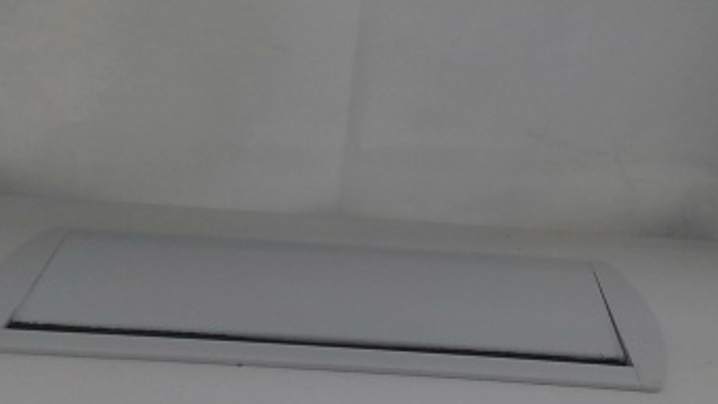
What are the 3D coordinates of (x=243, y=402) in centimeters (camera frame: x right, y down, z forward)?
(-4.9, 8.5, 40.9)

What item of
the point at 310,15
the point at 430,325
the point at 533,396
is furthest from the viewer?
the point at 310,15

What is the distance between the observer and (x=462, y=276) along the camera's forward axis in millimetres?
519

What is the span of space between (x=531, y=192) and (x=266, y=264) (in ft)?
0.56

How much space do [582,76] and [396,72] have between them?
0.345 feet

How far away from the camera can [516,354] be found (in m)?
0.46

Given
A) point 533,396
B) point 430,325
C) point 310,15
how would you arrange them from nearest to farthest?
point 533,396 → point 430,325 → point 310,15

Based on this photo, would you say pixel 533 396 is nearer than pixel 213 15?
Yes

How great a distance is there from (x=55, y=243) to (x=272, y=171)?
13.0 centimetres

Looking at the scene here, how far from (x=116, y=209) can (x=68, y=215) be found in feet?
0.09

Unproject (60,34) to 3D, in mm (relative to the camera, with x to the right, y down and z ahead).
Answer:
(-169, -95, 541)

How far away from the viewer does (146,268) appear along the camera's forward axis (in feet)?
1.66

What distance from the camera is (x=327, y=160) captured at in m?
0.57

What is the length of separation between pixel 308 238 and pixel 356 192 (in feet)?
0.15

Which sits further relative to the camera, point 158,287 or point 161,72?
point 161,72

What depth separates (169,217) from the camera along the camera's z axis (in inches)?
22.62

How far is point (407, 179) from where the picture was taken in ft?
1.89

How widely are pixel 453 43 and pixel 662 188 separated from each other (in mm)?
159

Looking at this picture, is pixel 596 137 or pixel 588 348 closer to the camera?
pixel 588 348

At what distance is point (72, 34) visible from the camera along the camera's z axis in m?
0.54

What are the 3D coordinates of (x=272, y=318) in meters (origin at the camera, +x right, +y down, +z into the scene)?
(-0.042, 0.057, 0.469)

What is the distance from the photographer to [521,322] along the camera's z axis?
1.573 ft

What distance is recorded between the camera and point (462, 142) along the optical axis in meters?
0.56
